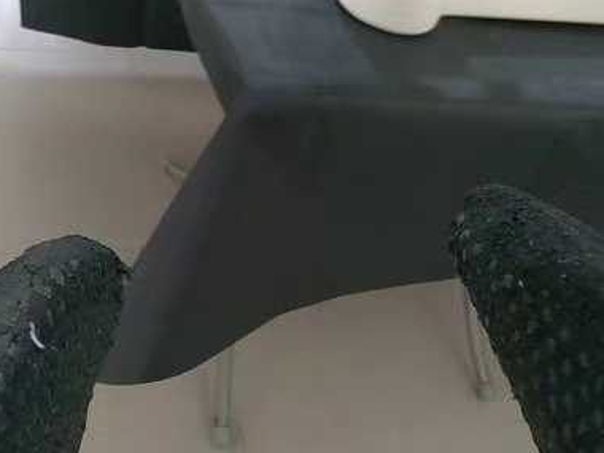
- depth to the black cloth at pixel (374, 153): 10.9 in.
- nearer the camera, point (402, 166) or point (542, 414): Point (542, 414).
- camera depth of point (561, 307): 3.1 in.
- depth reading for point (422, 131): 10.9 in.
- estimated depth of point (566, 385): 3.0 in.
